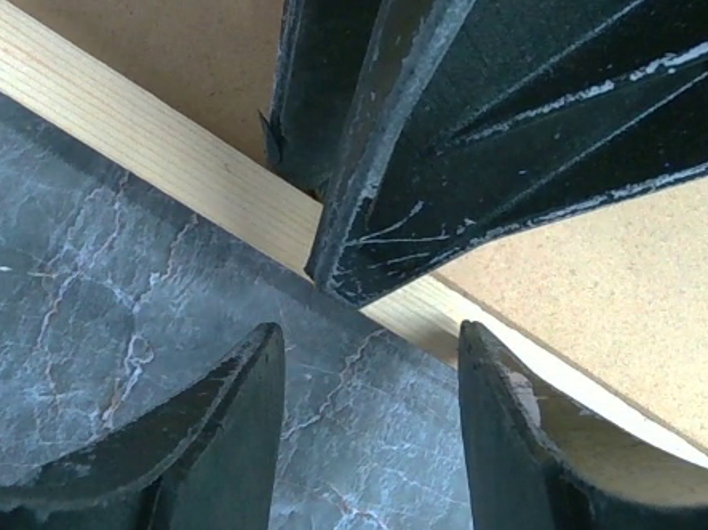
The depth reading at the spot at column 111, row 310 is 15.4 centimetres.
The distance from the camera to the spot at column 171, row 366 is 15.8 centimetres.
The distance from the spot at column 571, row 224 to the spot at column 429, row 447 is 6.6 centimetres.
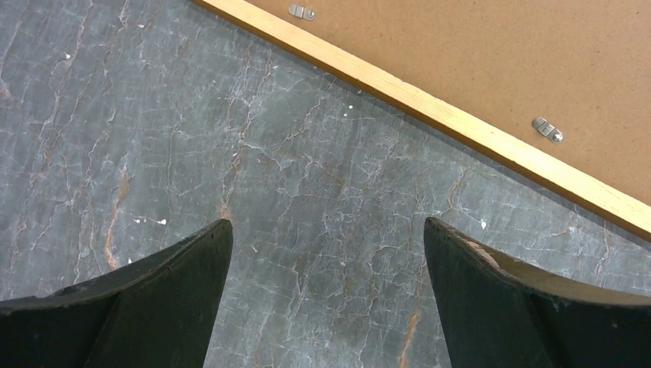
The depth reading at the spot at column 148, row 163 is 28.7 centimetres.
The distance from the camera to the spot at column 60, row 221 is 29.8 centimetres.
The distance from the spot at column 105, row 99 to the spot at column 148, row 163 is 7.6 centimetres.
